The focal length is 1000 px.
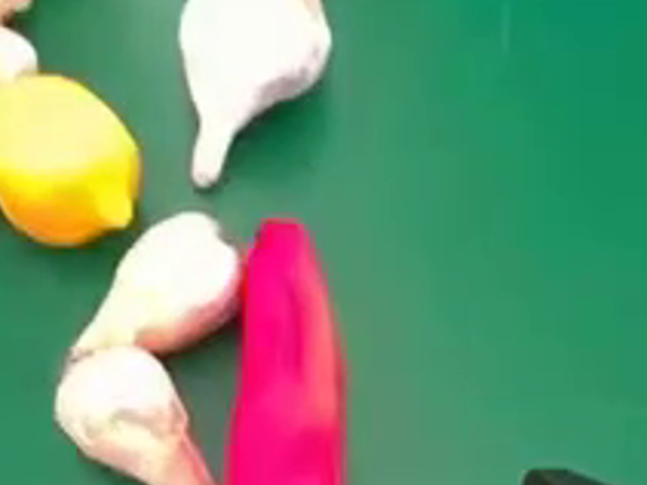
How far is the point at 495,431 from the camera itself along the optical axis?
335 mm

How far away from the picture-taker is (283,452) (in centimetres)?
29.3

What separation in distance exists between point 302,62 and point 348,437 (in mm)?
134

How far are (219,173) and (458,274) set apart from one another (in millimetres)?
94

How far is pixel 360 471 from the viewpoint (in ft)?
1.068

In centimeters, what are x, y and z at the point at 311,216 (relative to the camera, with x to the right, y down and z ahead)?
(-0.6, -0.9, 37.5)

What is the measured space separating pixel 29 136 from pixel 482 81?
17.7cm

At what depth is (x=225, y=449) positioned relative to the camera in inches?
12.75

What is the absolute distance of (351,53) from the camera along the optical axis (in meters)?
0.416

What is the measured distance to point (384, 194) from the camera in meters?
0.381

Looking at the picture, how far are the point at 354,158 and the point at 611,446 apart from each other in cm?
13.7

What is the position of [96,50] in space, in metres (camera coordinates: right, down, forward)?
(-0.096, -0.080, 0.415)

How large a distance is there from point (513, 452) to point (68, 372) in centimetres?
14.5

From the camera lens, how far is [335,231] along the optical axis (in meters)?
0.372

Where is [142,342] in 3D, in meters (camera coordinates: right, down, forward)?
(-0.060, 0.033, 0.322)

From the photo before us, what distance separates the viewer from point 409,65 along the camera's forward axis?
1.356 feet

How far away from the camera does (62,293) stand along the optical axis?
35.5 centimetres
